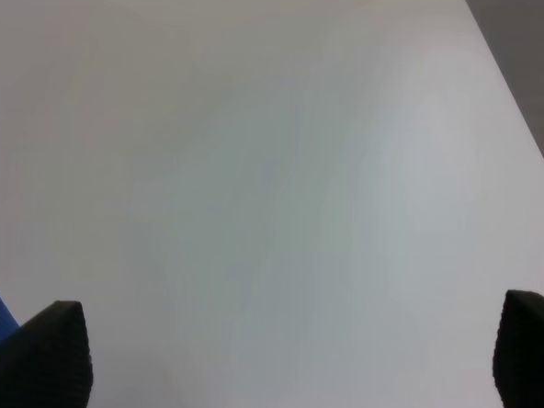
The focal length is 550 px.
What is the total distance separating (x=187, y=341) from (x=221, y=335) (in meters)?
0.021

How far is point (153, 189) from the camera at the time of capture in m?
0.420

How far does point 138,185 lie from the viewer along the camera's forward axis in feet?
1.384

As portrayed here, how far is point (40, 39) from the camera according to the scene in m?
0.525

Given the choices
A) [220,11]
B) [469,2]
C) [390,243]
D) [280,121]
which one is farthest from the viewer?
[469,2]

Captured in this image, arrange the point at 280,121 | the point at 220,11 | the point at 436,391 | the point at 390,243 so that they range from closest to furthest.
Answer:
the point at 436,391 < the point at 390,243 < the point at 280,121 < the point at 220,11

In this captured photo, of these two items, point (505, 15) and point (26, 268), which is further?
point (505, 15)

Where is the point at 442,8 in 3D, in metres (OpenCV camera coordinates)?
(0.169, -0.194, 0.556)

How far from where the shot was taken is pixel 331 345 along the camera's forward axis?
0.346 metres

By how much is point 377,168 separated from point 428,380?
16.8cm

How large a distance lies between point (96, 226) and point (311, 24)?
0.289 m

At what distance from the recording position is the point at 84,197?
1.361ft

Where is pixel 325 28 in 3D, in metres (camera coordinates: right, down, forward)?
(0.052, -0.170, 0.539)

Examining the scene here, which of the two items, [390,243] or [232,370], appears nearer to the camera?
[232,370]

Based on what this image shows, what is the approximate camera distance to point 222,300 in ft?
1.194

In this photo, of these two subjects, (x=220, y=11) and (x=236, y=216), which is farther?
(x=220, y=11)

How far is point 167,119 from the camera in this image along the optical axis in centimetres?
46.4

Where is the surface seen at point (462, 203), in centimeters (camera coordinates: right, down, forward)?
(14.2, 0.0, 41.3)

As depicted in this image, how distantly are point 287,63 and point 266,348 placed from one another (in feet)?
0.894

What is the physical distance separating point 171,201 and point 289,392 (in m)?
0.165

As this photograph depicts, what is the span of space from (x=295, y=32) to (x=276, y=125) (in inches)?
4.91

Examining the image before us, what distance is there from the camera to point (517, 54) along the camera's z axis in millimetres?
826

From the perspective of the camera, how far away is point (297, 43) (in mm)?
524
